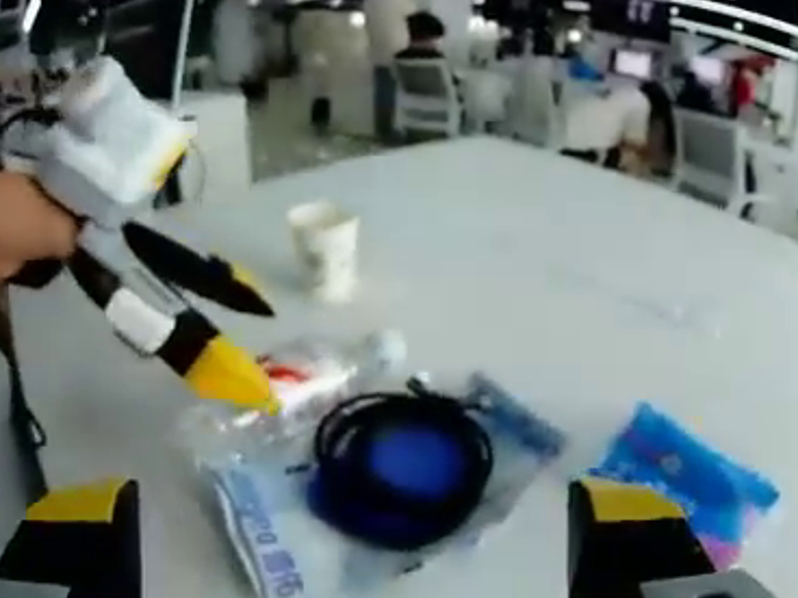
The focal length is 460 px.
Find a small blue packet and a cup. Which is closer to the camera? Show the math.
Small blue packet: at (677, 466), depth ≈ 23.5 cm
Cup: at (326, 230), depth ≈ 43.6 cm
Compare the depths: 23.5 < 43.6
Answer: small blue packet
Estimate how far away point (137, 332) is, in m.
0.206
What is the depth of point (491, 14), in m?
3.089
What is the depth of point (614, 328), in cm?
41.6
